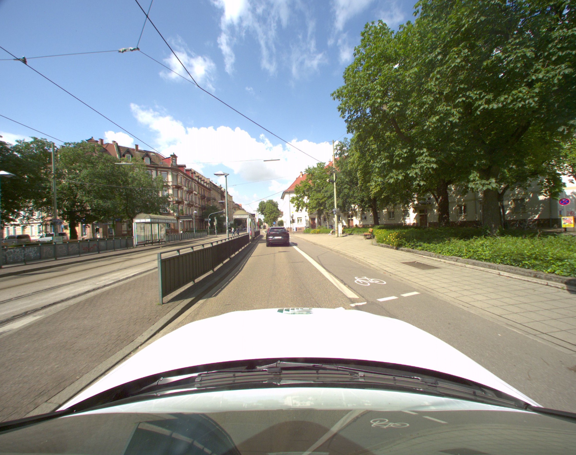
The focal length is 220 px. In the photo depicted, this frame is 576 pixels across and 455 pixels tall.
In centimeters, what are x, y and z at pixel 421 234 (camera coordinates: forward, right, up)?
(1242, 747, -49)

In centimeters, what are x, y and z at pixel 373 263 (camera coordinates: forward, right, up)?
(822, 310, -139)

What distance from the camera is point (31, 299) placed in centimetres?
496

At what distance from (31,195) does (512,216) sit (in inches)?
1935

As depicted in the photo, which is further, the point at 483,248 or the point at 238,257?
the point at 238,257

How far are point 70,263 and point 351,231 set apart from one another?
75.6 feet

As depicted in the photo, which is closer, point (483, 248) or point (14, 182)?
point (483, 248)

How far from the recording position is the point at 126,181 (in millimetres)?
29803

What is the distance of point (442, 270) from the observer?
21.8 ft

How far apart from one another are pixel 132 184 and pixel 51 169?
769 cm

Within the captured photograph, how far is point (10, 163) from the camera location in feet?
55.0

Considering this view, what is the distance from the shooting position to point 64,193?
79.5 feet

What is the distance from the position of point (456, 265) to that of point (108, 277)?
11.3m

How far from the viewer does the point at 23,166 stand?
16.9 m

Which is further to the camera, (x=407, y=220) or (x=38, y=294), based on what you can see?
(x=407, y=220)

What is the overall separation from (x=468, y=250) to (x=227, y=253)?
352 inches

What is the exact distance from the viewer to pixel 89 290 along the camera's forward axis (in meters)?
5.50

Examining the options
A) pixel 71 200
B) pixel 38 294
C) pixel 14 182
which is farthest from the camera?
pixel 71 200

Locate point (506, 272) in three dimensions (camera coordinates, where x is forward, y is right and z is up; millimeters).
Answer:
(5684, 5658, -1205)

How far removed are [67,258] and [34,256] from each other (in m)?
1.43

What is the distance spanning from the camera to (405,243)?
1059cm

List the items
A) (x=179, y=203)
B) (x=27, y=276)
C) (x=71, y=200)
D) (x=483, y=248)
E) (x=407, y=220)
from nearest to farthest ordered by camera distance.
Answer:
(x=483, y=248)
(x=27, y=276)
(x=71, y=200)
(x=407, y=220)
(x=179, y=203)

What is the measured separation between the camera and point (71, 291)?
5.43 meters
